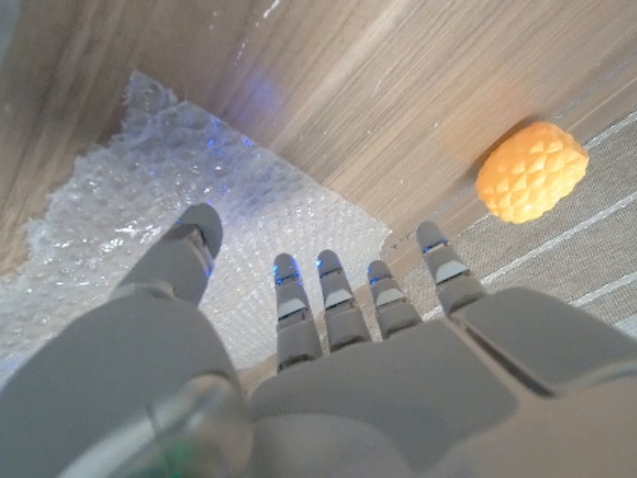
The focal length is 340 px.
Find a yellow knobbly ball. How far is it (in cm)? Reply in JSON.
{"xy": [531, 171], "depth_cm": 33.9}
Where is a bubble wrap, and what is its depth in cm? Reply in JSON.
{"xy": [179, 161], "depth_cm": 15.9}
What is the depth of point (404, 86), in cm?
20.4
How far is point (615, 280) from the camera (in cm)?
59.5
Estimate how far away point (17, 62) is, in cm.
10.1
